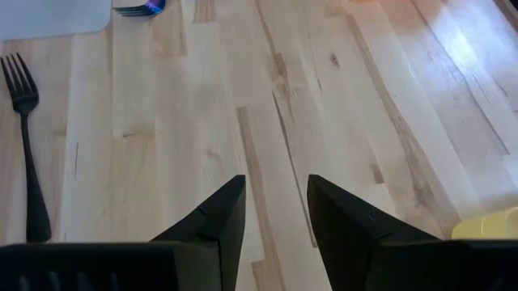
Counting only the direction the gripper points, the fork @ (22,88) is ahead of the jaw tips by 0.192m.
Aligning the TCP with the fork @ (22,88) requires a shift to the left.
In end-effector coordinates, the vertical delta from the gripper's pointing axis to the fork @ (22,88) is 0.013m up.
